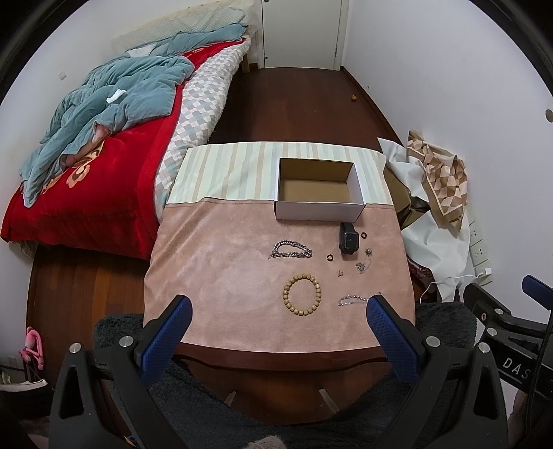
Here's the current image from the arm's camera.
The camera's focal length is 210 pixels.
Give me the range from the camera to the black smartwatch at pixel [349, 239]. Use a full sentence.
The distance from the camera to the black smartwatch at pixel [349, 239] is 38.7 centimetres.
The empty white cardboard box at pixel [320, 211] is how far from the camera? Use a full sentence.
The range from the camera to the empty white cardboard box at pixel [320, 211] is 41.8 centimetres.
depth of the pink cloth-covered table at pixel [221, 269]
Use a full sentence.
From where the picture was taken, the pink cloth-covered table at pixel [221, 269] is about 40.8 centimetres away.
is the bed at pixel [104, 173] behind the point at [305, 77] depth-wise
No
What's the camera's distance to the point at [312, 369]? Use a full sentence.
From the lens, the point at [312, 369] is about 32.4 centimetres away.
